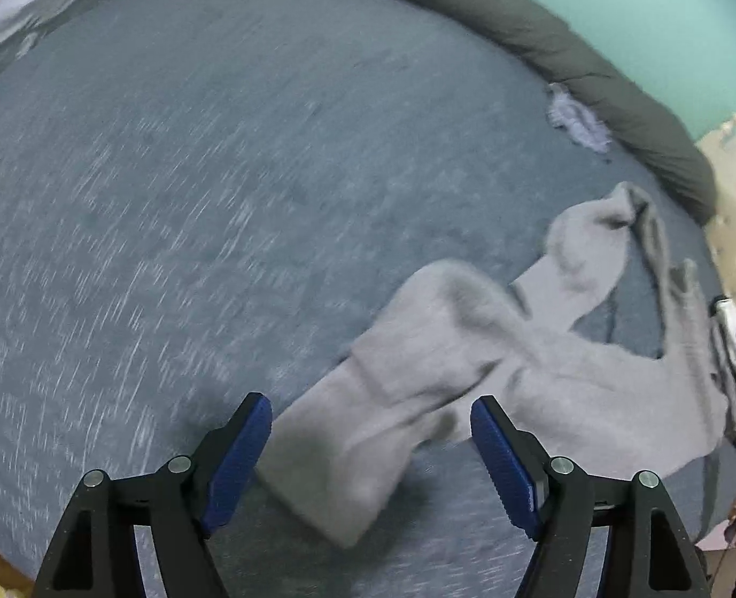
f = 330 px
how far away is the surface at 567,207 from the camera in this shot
Roughly 15.4 in.
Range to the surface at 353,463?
7.0 in, roughly.
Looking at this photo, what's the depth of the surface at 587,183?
Estimated at 18.4 in.
